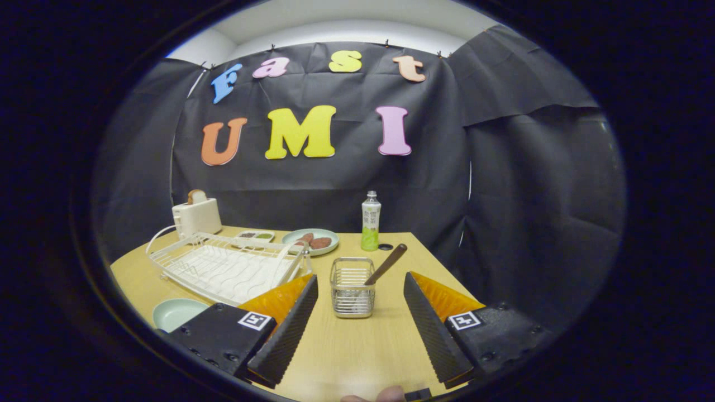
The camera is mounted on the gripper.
Tell me the distance from the viewpoint to the small tray located at 254,236. (Unit: cm)
~61.6 centimeters
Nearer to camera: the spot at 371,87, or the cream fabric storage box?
I can't spot any cream fabric storage box.
Does the photo show a drink bottle? Reply YES or NO.
YES
Where in the image can you see a white dish rack?
226,267
